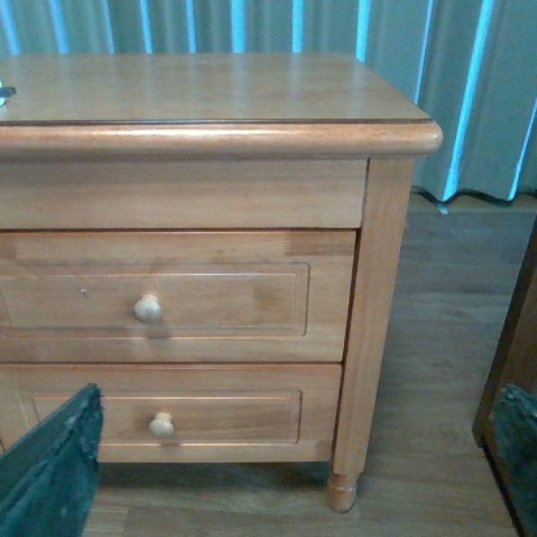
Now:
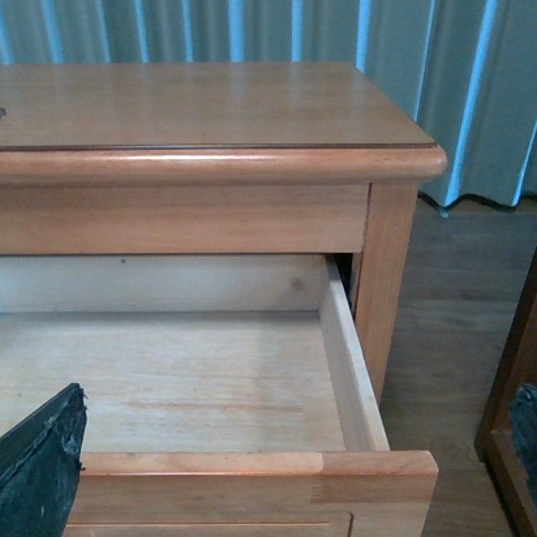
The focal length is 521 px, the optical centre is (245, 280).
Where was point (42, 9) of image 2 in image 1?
[46, 6]
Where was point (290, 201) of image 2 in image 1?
[290, 176]
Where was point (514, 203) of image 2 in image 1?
[510, 198]
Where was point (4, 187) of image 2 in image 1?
[14, 161]
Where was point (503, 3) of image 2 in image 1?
[501, 1]
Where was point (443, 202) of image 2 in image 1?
[442, 197]
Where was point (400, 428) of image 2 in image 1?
[400, 415]
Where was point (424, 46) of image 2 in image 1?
[423, 43]
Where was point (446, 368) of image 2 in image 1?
[444, 357]
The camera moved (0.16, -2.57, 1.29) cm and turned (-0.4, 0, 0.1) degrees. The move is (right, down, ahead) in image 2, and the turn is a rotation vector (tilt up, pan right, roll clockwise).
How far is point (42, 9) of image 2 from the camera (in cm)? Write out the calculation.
Same point in image 1: (46, 6)
Lens distortion: small
Corrected for the turn = (46, 6) rotated by (0.4, 0, -0.1) degrees = (45, 2)
Parallax in y = 2 - 9 = -7 px, too small to triangulate
Depth: about 119.1 cm
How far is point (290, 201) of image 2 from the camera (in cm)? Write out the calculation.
Same point in image 1: (290, 176)
Lens distortion: small
Corrected for the turn = (290, 176) rotated by (0.4, 0, -0.1) degrees = (290, 172)
Parallax in y = 172 - 201 = -29 px
Pixels from centre = 172 - 280 = -108 px
Depth = (focal length * move down - pixels from centre * move ahead) / parallax = (521 * (-2.57) - (-108) * 1.29) / (-29) = (-1338.97 - (-139.32)) / (-29) = -1199.65 / (-29) = 41.4 cm
